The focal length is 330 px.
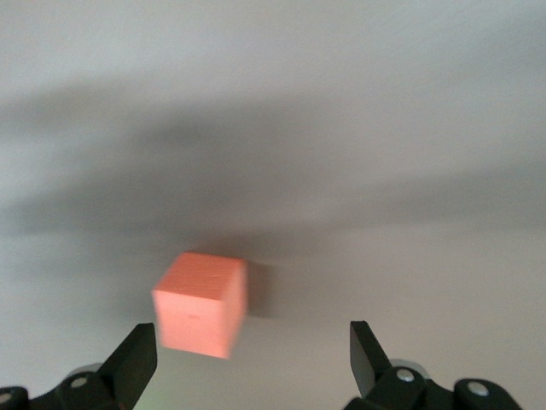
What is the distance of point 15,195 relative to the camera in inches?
13.03

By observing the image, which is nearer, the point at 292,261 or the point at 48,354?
the point at 292,261

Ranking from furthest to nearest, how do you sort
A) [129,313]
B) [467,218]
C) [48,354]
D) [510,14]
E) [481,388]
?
[48,354], [129,313], [467,218], [510,14], [481,388]

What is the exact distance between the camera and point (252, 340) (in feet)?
1.13

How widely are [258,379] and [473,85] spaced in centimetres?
34.4

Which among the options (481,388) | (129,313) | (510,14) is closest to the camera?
(481,388)

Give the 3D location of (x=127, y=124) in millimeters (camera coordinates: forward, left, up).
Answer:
(276, 124, 69)

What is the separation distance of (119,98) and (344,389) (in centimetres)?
35.7

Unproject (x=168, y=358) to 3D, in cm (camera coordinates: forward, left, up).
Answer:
(38.2, 12.4, -17.7)

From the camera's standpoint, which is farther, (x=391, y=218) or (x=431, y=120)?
(x=391, y=218)

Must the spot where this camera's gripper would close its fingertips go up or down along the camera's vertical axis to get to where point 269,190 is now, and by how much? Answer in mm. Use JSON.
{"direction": "up", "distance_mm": 73}

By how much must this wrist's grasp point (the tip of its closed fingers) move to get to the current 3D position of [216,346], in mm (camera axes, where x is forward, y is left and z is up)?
(100, 36, -53)

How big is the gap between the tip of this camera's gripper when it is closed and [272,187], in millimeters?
133

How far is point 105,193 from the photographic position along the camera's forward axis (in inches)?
12.14

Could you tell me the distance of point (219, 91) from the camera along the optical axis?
0.826ft

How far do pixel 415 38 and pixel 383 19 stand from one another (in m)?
0.03

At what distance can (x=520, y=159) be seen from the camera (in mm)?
231

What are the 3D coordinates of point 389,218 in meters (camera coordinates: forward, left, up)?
(0.268, -0.093, -0.010)

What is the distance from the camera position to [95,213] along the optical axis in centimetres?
32.0

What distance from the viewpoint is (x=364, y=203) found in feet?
0.88

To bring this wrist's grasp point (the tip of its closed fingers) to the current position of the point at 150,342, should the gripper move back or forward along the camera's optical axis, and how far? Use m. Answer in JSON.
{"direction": "back", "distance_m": 0.021}

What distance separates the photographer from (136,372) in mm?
128

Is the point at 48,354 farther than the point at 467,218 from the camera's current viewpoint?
Yes

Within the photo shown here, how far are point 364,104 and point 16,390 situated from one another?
23.7cm

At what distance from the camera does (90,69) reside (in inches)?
10.41

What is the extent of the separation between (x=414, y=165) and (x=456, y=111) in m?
0.05
